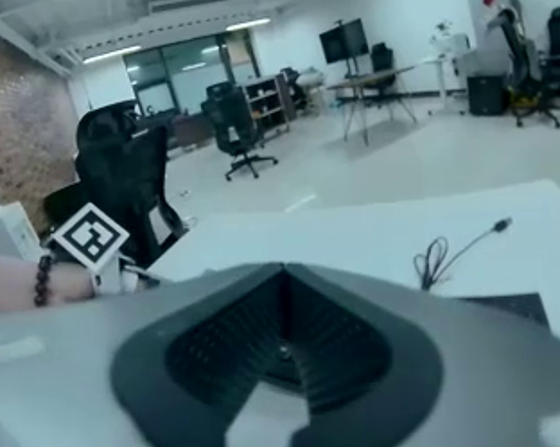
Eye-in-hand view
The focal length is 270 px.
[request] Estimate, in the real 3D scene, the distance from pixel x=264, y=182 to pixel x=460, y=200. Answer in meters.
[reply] Around 2.422 m, point to point.
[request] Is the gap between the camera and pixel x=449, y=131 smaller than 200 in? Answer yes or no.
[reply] yes
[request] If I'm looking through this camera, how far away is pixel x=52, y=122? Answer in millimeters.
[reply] Maybe 3037 mm.
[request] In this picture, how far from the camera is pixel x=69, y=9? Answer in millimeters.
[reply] I'd say 2292 mm.
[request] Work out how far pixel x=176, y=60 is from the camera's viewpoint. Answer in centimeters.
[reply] Looks like 372.8 cm.
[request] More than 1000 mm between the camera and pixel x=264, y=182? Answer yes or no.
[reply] yes
